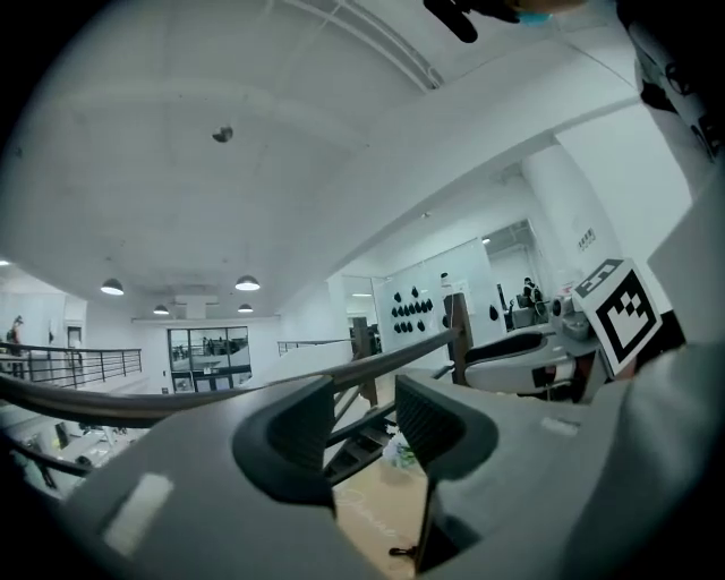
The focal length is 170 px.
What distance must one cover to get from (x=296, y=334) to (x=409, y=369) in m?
3.10

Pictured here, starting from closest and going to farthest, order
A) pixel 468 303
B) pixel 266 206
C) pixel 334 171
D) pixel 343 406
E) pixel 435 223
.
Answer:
pixel 343 406, pixel 334 171, pixel 266 206, pixel 468 303, pixel 435 223

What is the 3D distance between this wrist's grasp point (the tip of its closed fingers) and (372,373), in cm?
53.3

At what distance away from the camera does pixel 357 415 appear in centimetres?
196.4

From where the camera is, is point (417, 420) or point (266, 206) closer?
point (417, 420)

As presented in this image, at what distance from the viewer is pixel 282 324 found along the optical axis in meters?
5.17

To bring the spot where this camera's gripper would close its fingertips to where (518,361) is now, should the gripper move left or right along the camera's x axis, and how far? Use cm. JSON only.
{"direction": "right", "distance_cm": 12.6}

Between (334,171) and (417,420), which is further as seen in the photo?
(334,171)

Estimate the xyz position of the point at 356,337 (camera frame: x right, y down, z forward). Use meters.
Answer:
(-0.112, 0.610, 2.308)

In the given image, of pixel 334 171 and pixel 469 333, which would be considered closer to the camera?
pixel 469 333

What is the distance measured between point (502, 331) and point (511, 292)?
57.95 inches

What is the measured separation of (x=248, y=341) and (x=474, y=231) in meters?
6.75

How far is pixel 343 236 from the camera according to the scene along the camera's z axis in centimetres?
228.0

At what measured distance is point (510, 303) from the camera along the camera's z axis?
131.40 inches

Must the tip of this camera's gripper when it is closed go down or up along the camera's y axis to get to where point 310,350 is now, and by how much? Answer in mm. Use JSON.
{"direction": "down", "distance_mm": 625}

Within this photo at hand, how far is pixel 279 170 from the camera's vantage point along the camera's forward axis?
2.05 metres

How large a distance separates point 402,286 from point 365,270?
980 millimetres

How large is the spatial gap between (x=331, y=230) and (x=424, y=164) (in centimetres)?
160.1

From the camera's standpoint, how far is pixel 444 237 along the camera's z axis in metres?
3.20

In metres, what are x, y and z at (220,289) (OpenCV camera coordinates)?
(-4.316, -0.103, 4.232)

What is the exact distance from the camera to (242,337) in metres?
4.87

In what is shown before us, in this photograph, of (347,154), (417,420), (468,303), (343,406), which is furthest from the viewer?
(468,303)

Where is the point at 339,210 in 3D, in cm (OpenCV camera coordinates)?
(-37.1, -122.4, 236.2)

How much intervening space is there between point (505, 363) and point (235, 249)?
4455mm

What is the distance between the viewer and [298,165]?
2068 mm

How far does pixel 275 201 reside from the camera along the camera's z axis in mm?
2545

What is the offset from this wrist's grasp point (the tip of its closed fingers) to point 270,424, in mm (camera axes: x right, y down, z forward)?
(-41, -7, -64)
